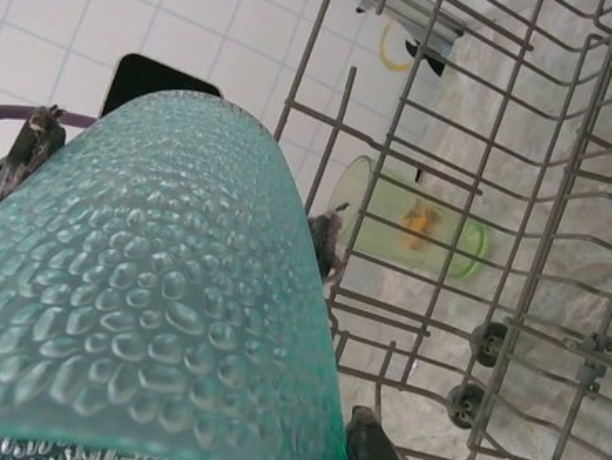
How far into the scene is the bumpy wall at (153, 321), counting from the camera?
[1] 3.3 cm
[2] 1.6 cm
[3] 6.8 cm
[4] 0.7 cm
3
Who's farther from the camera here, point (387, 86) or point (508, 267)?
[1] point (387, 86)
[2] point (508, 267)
1
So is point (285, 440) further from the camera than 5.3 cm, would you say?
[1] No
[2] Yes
2
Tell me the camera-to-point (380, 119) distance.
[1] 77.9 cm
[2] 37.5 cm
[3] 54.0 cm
1
